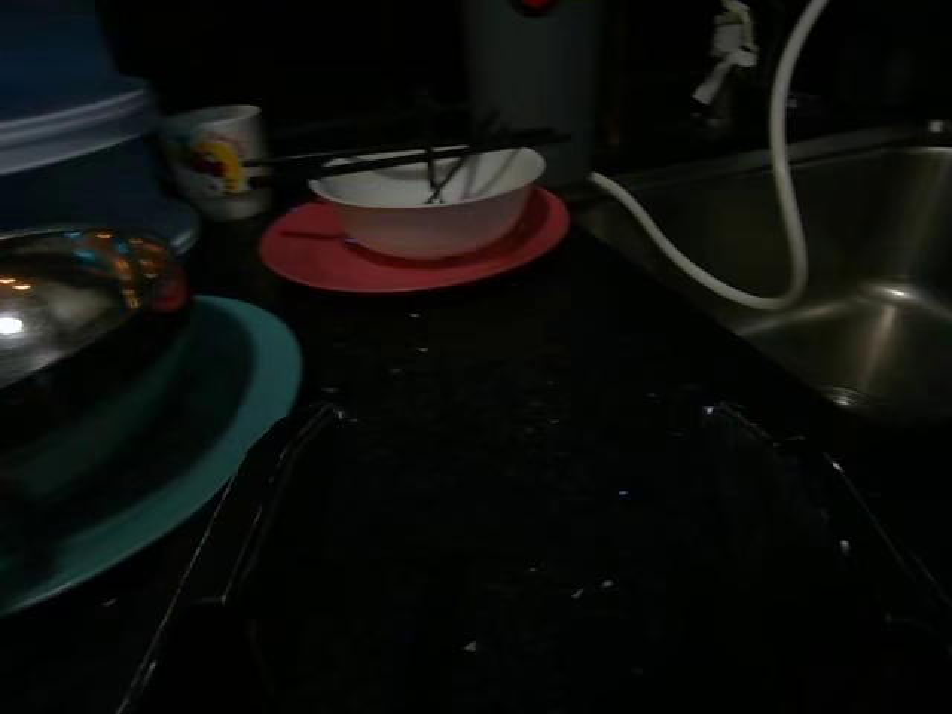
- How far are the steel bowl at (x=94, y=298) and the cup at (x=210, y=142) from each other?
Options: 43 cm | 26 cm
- 26 cm
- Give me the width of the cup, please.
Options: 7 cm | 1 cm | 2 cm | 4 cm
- 7 cm
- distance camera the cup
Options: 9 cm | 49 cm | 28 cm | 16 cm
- 49 cm
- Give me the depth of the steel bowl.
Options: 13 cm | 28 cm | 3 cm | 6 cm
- 28 cm
